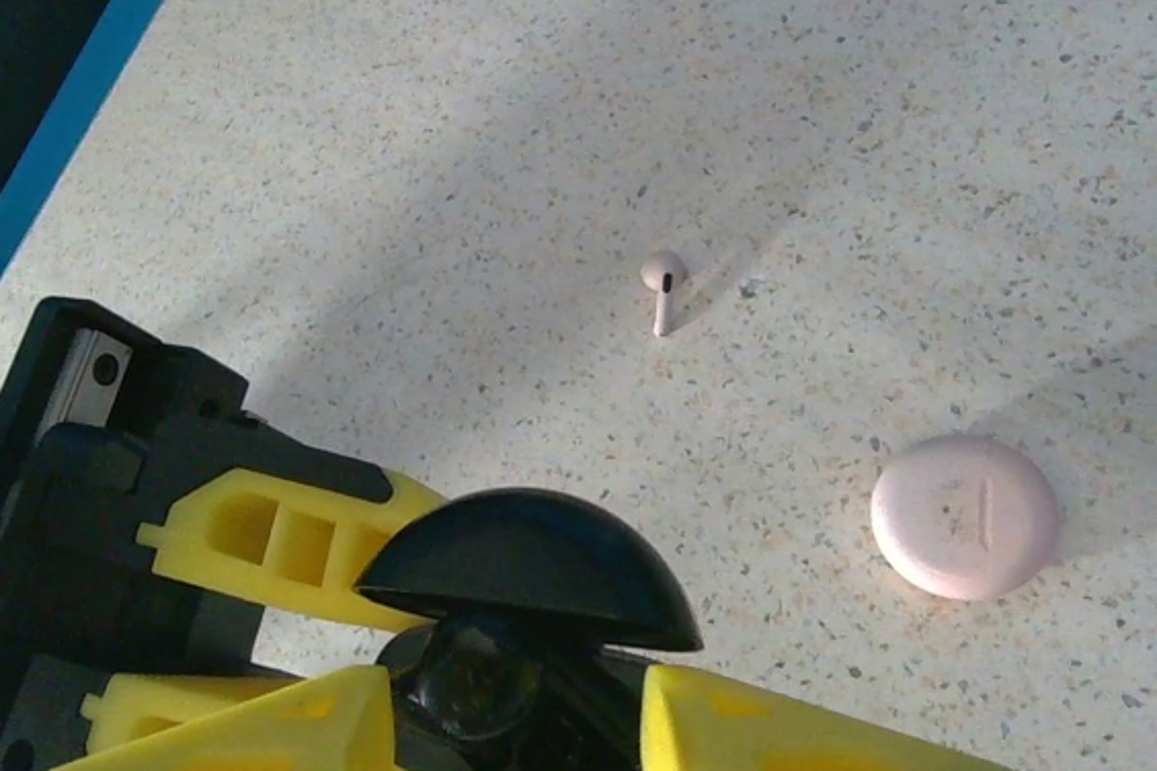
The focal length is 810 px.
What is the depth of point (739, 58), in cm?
32.3
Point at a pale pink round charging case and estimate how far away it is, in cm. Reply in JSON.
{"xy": [963, 509], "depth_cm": 23.3}
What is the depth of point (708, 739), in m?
0.071
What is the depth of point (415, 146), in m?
0.397
